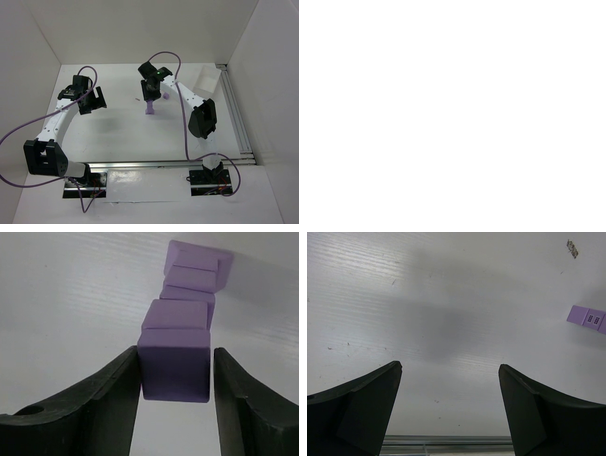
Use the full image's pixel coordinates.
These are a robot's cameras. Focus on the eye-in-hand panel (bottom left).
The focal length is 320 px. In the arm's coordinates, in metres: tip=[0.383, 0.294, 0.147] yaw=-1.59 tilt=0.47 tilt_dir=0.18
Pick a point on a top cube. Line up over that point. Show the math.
Top cube: pixel (175, 364)
Going straight down, the gripper lands at: (176, 353)
Error right in the image ≈ 0.001 m
Error up in the image ≈ 0.002 m
Image right, in the arm's axes = (cos(yaw), sin(yaw)) = (cos(-1.59), sin(-1.59)) = (-0.019, -1.000)
Image up, in the arm's axes = (-sin(yaw), cos(yaw)) = (1.000, -0.019)
Move = error right × image right + error up × image up = 0.001 × (-0.019, -1.000) + 0.002 × (1.000, -0.019) = (0.002, -0.001) m
Target = tip + move = (0.383, 0.294) + (0.002, -0.001) = (0.385, 0.293) m
Length of the move = √(0.002² + (-0.001)²) = 0.002 m
Already lined up (within 0.02 m)? 0.002 < 0.02, so yes
